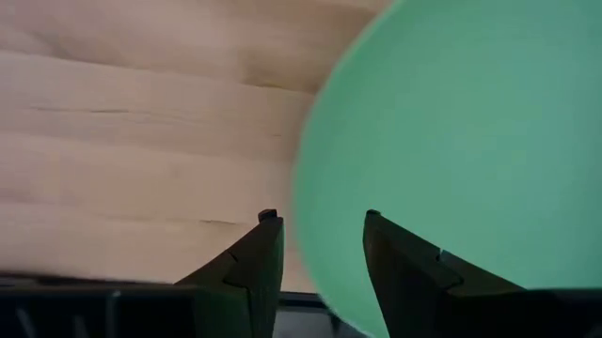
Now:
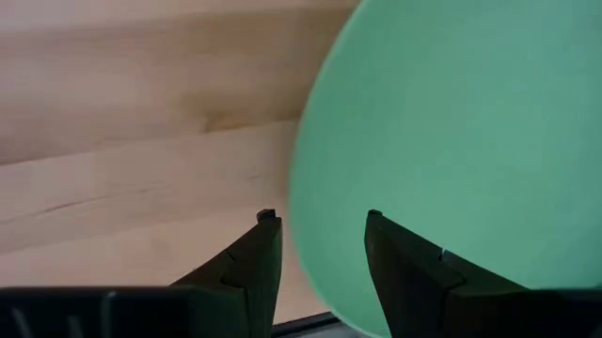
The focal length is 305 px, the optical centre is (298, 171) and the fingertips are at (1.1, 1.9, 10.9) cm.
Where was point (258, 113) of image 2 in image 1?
[291, 80]
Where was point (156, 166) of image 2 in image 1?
[196, 101]
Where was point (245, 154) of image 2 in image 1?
[272, 113]
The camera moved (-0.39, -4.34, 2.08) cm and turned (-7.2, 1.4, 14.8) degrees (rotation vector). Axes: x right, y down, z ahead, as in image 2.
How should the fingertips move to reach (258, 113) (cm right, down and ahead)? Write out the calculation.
In image 1: (291, 80)
Lens distortion: small
With the camera's turn undone = (291, 80) rotated by (7.2, -1.4, -14.8) degrees = (254, 43)
Parallax in y = 43 - 113 = -70 px
Pixels from centre = 43 - 171 = -128 px
Depth = (focal length * move down - pixels from centre * move ahead) / parallax = (305 * (-4.34) - (-128) * 2.08) / (-70) = (-1323.7 - (-266.24)) / (-70) = -1057.46 / (-70) = 15.1 cm
Right of the camera = (x - centre x) * depth / focal length = (258 - 298) * 15.1 / 305 = -2.0 cm
Down from the camera = (y - centre y) * depth / focal length = (113 - 171) * 15.1 / 305 = -2.9 cm
From the fingertips = (right, down, depth) - fingertips = (-2.0, -2.9, 15.1) - (1.1, 1.9, 10.9) = (-3.1, -4.8, 4.2) cm
If I closed now, would that point be between the fingertips? no
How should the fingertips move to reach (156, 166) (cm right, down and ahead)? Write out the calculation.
In image 1: (196, 101)
Lens distortion: small
With the camera's turn undone = (196, 101) rotated by (7.2, -1.4, -14.8) degrees = (164, 90)
Parallax in y = 90 - 166 = -76 px
Pixels from centre = 90 - 171 = -81 px
Depth = (focal length * move down - pixels from centre * move ahead) / parallax = (305 * (-4.34) - (-81) * 2.08) / (-76) = (-1323.7 - (-168.48)) / (-76) = -1155.22 / (-76) = 15.2 cm
Right of the camera = (x - centre x) * depth / focal length = (156 - 298) * 15.2 / 305 = -7.1 cm
Down from the camera = (y - centre y) * depth / focal length = (166 - 171) * 15.2 / 305 = -0.2 cm
From the fingertips = (right, down, depth) - fingertips = (-7.1, -0.2, 15.2) - (1.1, 1.9, 10.9) = (-8.2, -2.1, 4.3) cm
If I closed now, would that point be between the fingertips? no
